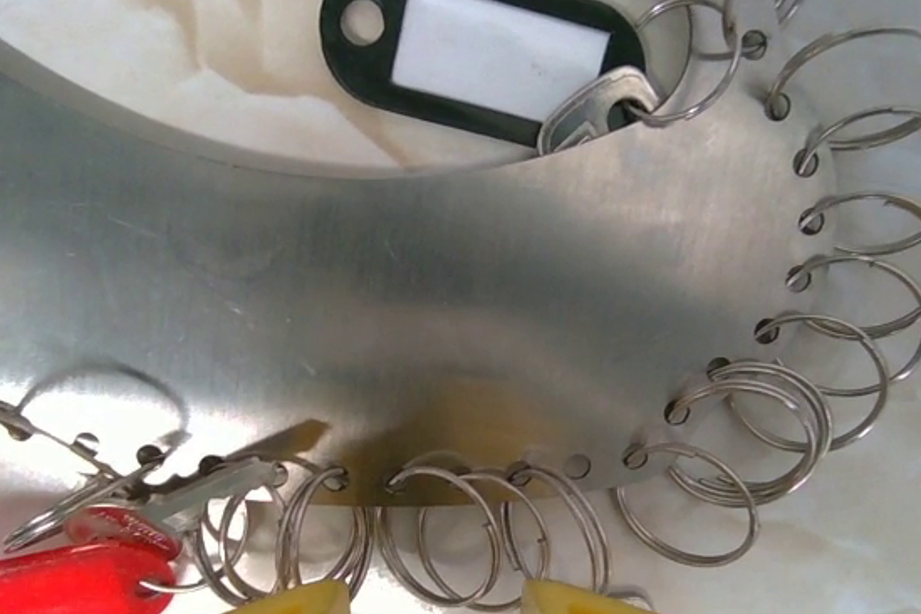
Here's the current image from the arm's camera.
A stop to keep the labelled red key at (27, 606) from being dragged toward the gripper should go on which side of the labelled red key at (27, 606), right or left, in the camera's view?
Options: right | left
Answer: right
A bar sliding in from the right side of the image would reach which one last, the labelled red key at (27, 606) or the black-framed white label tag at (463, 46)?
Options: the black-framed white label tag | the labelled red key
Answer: the labelled red key
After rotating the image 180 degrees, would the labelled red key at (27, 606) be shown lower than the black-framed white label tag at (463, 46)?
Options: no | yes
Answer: no
